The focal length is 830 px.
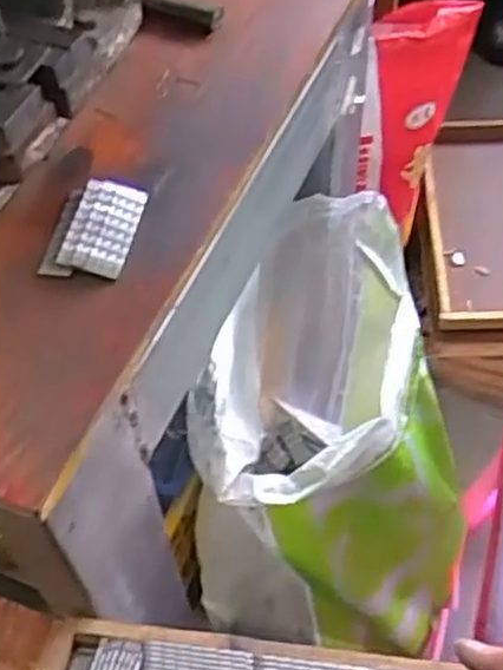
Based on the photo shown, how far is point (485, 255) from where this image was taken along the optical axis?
1277 millimetres

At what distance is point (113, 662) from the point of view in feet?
1.85

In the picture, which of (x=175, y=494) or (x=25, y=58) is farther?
(x=175, y=494)

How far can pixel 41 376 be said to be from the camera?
1.643 ft

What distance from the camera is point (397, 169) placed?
1072 millimetres

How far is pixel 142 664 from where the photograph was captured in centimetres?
55.7

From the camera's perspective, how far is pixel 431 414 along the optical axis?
0.83 m

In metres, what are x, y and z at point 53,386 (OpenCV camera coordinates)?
(-0.119, 0.031, 0.500)

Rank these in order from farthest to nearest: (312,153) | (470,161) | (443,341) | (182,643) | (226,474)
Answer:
(470,161) > (443,341) > (312,153) > (226,474) > (182,643)

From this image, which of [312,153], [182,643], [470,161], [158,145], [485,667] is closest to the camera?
[485,667]

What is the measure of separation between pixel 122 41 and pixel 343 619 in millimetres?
659

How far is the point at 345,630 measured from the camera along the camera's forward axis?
3.121ft

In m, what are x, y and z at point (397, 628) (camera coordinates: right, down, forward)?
(0.165, 0.331, 0.939)

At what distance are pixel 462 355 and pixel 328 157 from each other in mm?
521

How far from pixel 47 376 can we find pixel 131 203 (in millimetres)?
151

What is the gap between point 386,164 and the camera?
41.71 inches

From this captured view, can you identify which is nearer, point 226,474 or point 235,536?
point 226,474

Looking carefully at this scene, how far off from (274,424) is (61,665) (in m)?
0.59

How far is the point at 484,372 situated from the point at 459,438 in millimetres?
219

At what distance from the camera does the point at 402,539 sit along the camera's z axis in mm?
1007

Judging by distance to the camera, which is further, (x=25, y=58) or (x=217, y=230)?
(x=217, y=230)

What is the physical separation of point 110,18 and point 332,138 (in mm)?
252

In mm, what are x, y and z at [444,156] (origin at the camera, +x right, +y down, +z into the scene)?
(310, -288, 1350)
